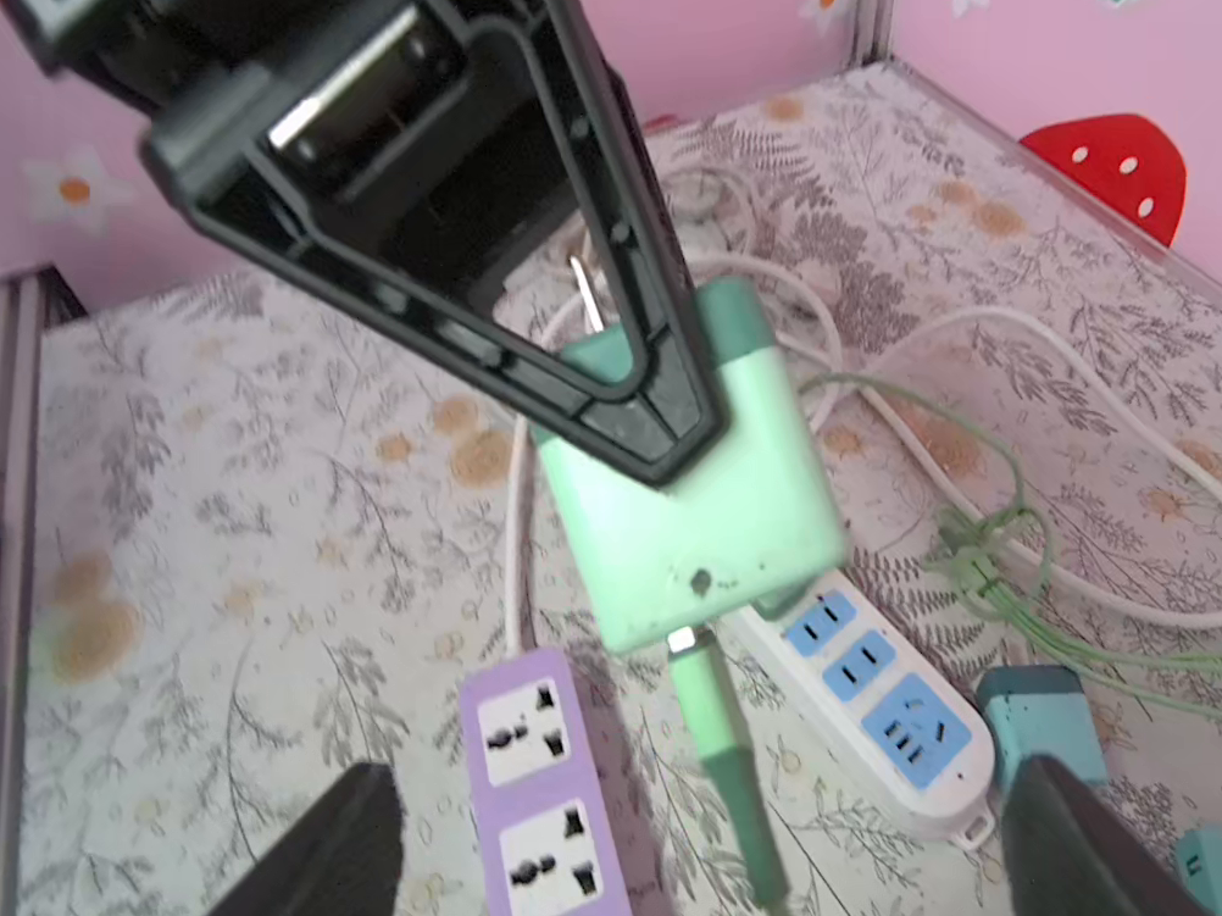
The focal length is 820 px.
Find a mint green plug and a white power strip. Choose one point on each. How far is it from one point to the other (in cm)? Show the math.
Mint green plug: pixel (681, 553), depth ~ 11.3 cm
White power strip: pixel (900, 725), depth ~ 34.6 cm
Offset across the image ~ 14.9 cm
Depth offset = 34.6 - 11.3 = 23.3 cm
Straight-line distance = sqrt(offset across the image**2 + depth offset**2) = sqrt(14.9**2 + 23.3**2) = 27.7 cm
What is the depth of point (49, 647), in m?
0.408
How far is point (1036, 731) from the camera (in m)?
0.343
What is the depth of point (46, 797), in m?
0.361
